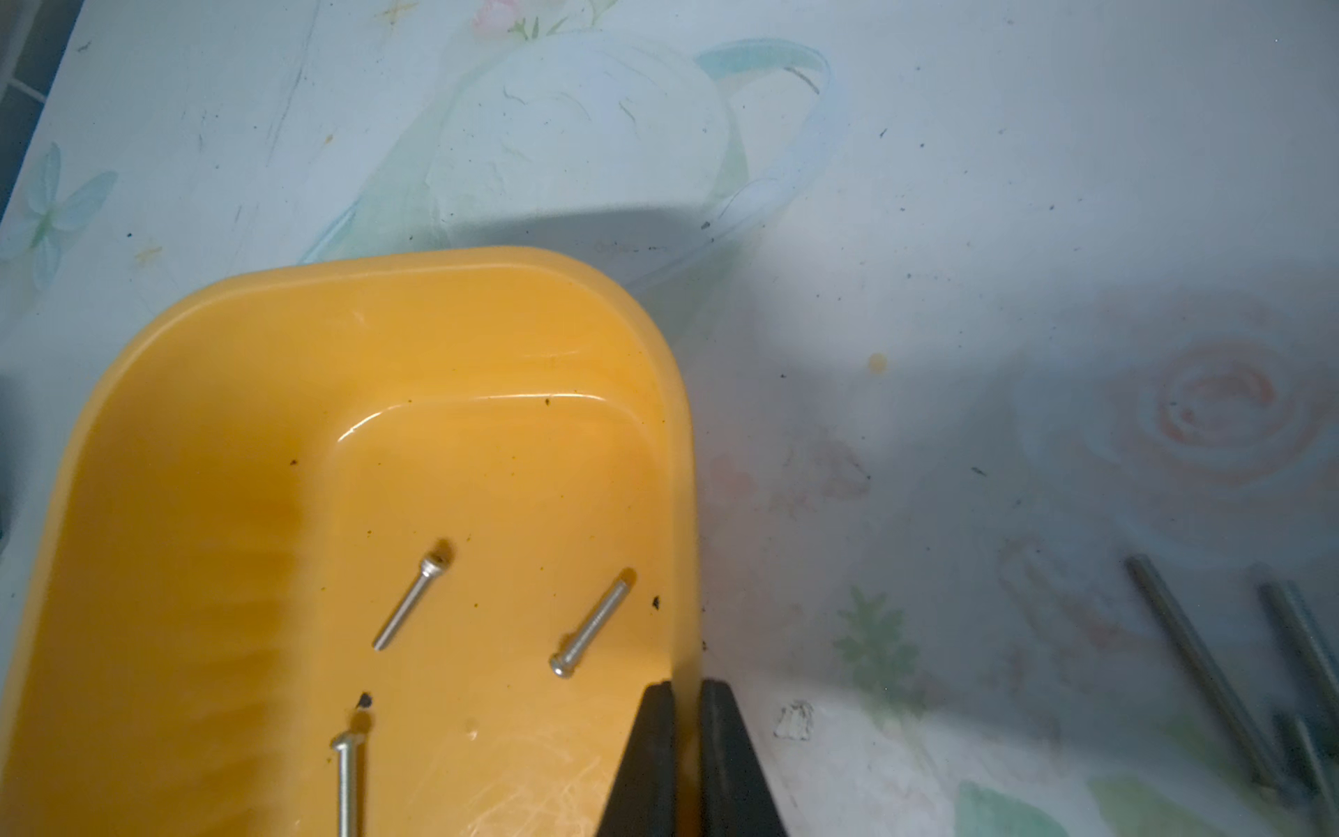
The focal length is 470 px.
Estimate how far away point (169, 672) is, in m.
0.13
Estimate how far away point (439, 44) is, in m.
0.24
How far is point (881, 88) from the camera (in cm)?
17.3
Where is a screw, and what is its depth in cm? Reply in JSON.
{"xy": [565, 660], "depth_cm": 14.5}
